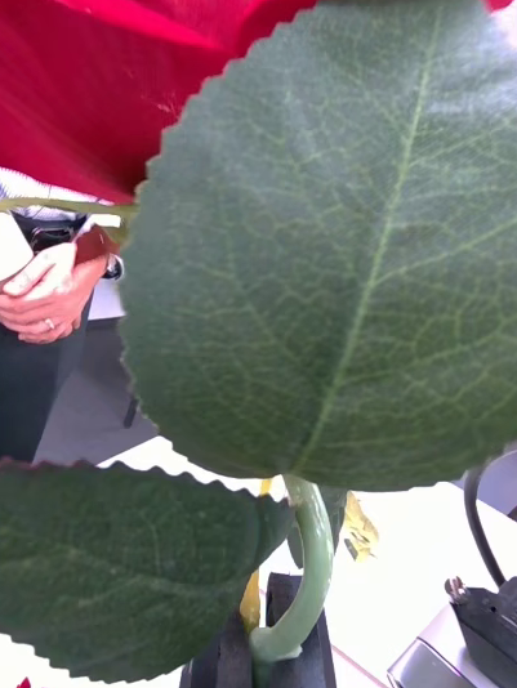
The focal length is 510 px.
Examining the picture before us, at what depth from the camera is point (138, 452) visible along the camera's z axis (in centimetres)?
68.9

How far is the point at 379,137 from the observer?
62 mm

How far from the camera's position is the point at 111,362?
2.46 metres

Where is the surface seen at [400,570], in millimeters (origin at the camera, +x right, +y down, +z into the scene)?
(184, 293, 655)

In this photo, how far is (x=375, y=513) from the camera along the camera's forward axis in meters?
0.73

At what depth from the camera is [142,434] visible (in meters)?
2.01

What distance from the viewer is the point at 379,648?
529mm

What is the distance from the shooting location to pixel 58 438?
1.81m

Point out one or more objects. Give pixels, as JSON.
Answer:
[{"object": "red rose", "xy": [148, 41]}]

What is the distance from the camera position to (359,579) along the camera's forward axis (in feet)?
2.01

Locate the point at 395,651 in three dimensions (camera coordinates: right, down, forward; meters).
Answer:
(0.144, 0.325, 0.533)
